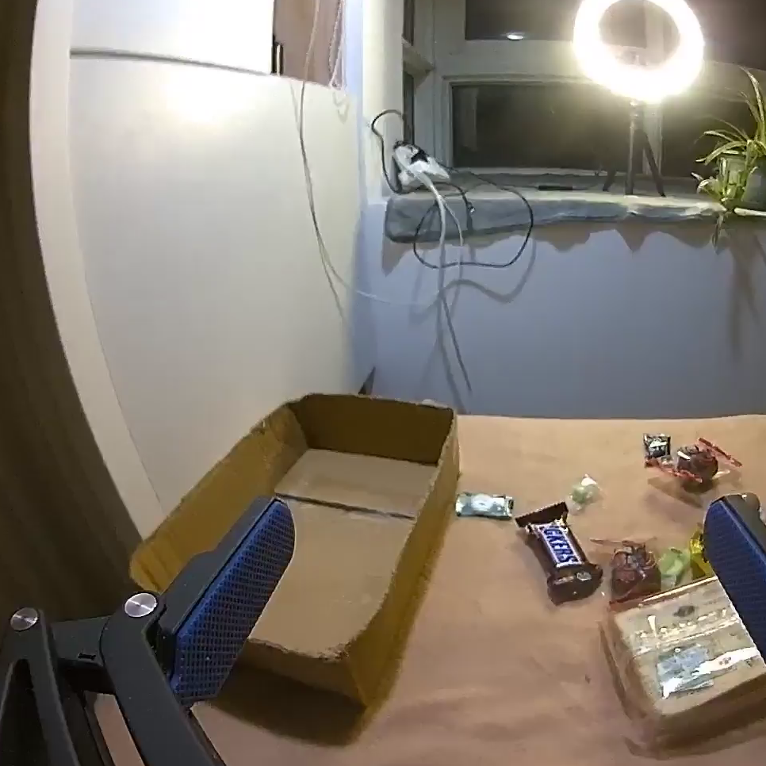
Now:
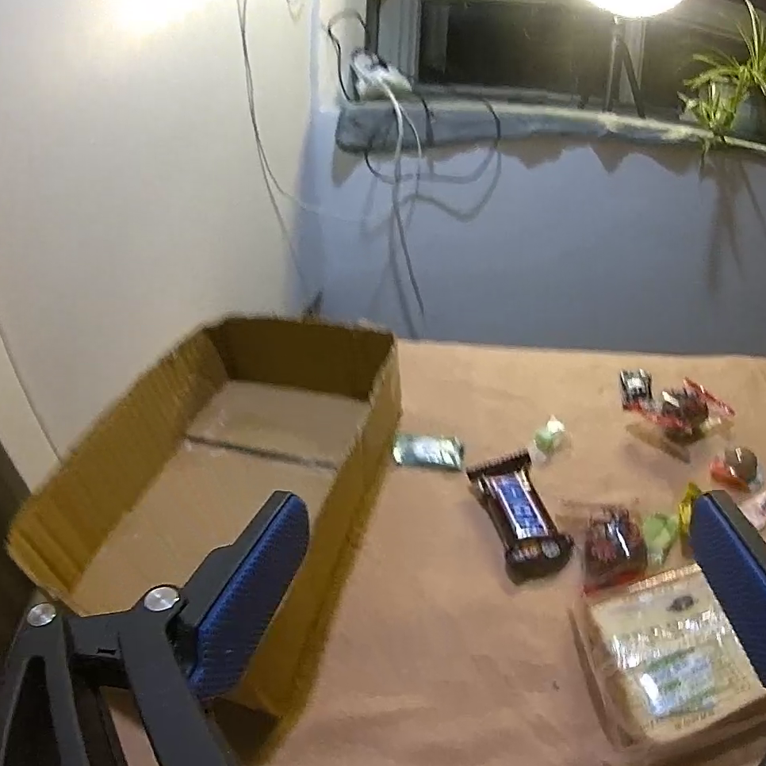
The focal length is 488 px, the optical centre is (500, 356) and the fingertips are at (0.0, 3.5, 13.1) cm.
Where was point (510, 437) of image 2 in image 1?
[551, 492]
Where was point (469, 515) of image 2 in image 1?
[518, 554]
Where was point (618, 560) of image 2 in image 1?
[636, 581]
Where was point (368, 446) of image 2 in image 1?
[436, 500]
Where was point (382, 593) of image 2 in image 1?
[448, 614]
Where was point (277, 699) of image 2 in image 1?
[367, 692]
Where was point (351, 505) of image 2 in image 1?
[423, 548]
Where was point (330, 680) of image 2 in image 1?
[406, 678]
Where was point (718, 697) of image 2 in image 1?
[714, 680]
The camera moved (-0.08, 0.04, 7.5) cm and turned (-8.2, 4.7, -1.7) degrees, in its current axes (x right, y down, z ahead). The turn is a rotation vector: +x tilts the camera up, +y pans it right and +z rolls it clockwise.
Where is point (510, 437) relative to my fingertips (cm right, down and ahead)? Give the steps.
In image 1: (551, 492)
Lens distortion: too large to triangulate
Depth by eye ≈ 34.0 cm
Right of the camera = (x - centre x) * depth / focal length = (510 - 500) * 34.0 / 488 = 0.7 cm
Down from the camera = (y - centre y) * depth / focal length = (437 - 356) * 34.0 / 488 = 5.6 cm
From the fingertips = (right, down, depth) - fingertips = (0.7, 5.6, 34.0) - (0.0, 3.5, 13.1) = (0.7, 2.1, 20.9) cm
Between the fingers? no
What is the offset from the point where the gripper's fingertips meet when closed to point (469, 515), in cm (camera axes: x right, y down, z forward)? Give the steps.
In image 1: (518, 554)
Lens distortion: too large to triangulate
Depth by eye ≈ 27.8 cm
Right of the camera ≈ -1.8 cm
Down from the camera ≈ 9.5 cm
From the fingertips = (right, down, depth) - fingertips = (-1.8, 9.5, 27.8) - (0.0, 3.5, 13.1) = (-1.8, 6.0, 14.7) cm
Between the fingers? no
